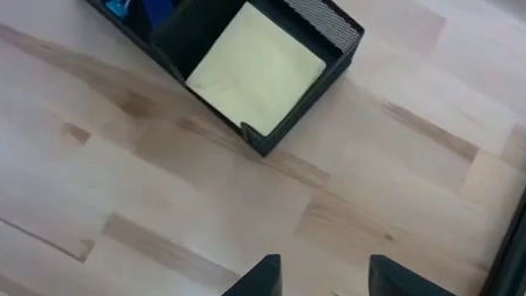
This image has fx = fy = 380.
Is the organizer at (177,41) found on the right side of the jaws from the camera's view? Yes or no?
No.
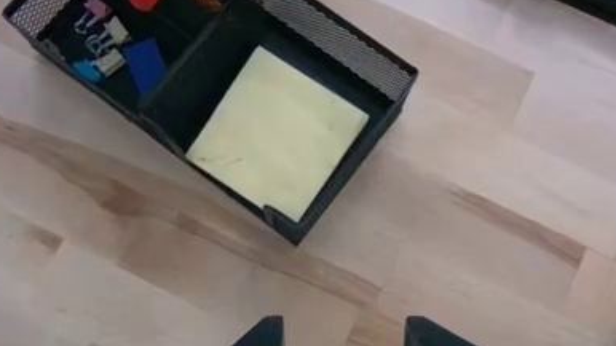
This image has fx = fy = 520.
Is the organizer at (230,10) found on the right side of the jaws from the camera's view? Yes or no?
No.
